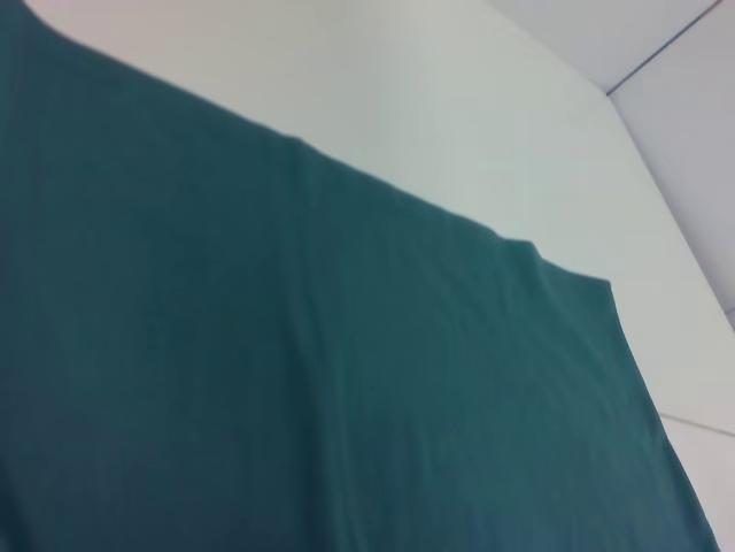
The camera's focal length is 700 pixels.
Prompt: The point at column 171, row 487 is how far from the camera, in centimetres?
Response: 26.5 centimeters

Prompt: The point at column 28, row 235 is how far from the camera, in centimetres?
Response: 28.4 centimeters

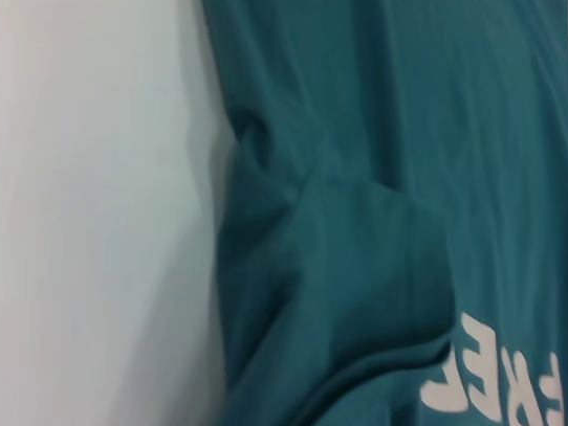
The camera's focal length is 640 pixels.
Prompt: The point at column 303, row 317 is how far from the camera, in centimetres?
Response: 21.5 centimeters

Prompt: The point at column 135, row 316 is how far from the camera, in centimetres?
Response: 20.0 centimeters

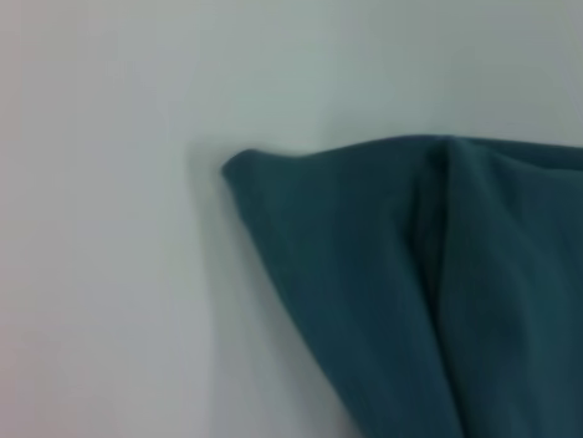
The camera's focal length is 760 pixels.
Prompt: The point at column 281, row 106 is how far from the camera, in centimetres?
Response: 25.3 centimeters

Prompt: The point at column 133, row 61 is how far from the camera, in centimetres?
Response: 23.8 centimeters

